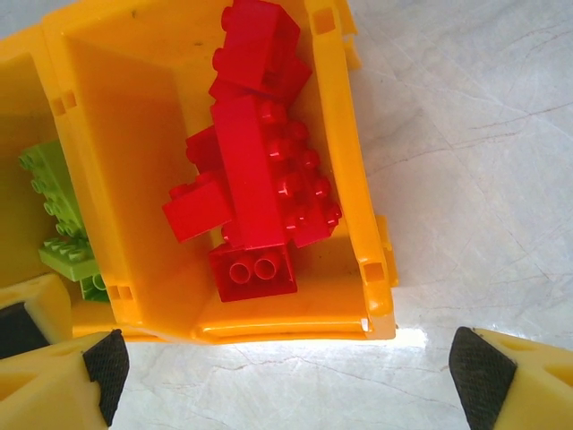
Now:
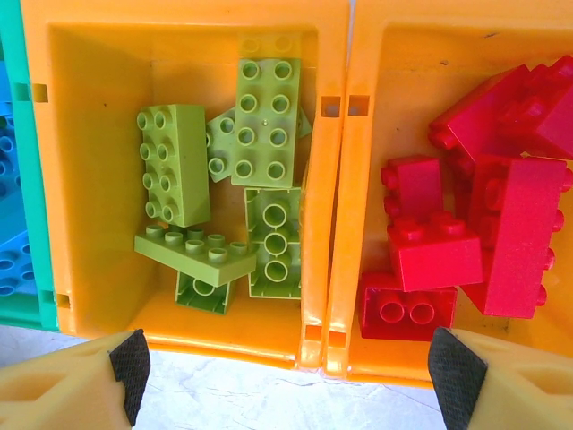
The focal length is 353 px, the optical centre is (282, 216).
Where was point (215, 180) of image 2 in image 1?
hidden
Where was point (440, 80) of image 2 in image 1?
hidden
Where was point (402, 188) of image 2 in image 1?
[196, 159]
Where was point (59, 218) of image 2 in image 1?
out of view
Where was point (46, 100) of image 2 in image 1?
out of view
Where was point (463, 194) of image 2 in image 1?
hidden
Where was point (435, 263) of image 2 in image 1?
[191, 213]
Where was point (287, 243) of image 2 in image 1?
hidden
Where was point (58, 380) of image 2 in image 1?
on the gripper
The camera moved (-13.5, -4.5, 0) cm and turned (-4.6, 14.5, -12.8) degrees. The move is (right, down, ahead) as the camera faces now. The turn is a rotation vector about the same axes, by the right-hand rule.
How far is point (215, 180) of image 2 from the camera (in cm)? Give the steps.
Match in image 1: hidden, so can't triangulate
Depth: about 20.0 cm
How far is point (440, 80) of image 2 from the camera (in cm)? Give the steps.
Match in image 1: hidden, so can't triangulate
Depth: about 17.7 cm
